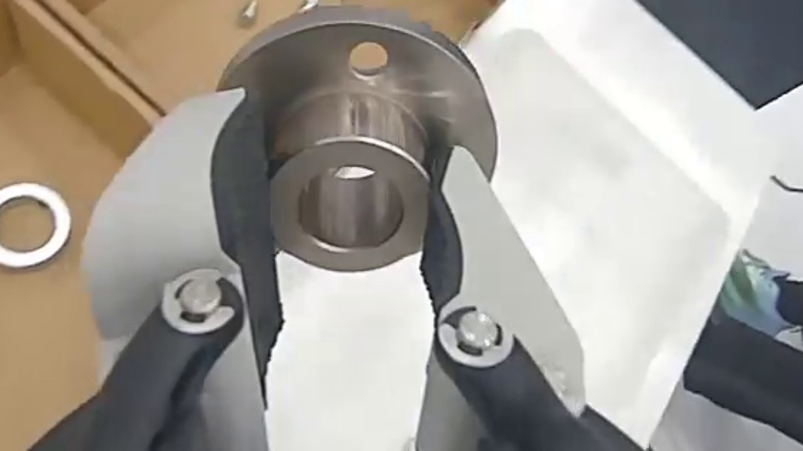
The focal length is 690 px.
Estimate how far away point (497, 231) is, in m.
0.11
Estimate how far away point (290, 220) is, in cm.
13.7
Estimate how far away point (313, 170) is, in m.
0.13
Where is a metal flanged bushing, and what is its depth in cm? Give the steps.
Pixel: (360, 96)
Opposite edges: (271, 165), (482, 89)
Apparent span = sqrt((482 - 271)^2 + (165 - 89)^2) = 224 px
True span ≈ 4.3 cm
Depth = focal length * true span / apparent span = 690 * 4.3 / 224 = 13.2 cm
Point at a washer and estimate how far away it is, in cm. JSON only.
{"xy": [43, 196], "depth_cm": 40.1}
